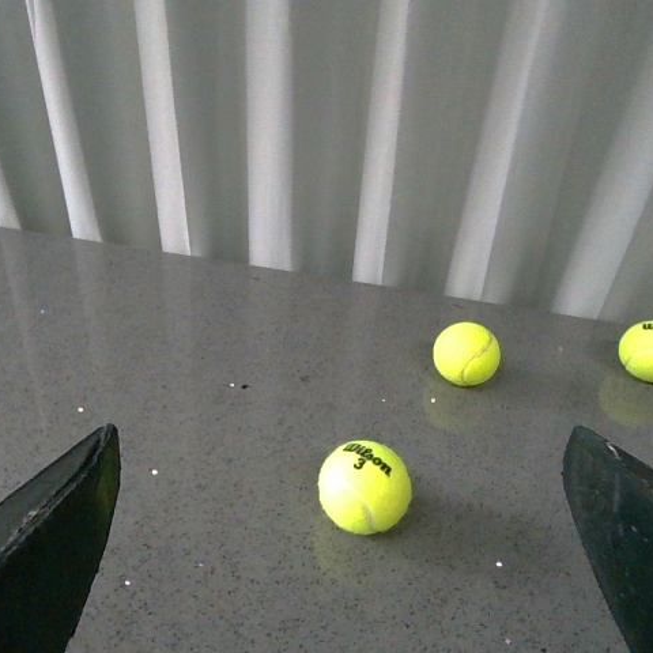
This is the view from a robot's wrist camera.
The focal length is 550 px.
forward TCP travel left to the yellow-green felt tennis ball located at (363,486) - 19.5 cm
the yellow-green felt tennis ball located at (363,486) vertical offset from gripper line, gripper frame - down 21.0 cm
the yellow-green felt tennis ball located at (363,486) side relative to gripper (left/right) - right
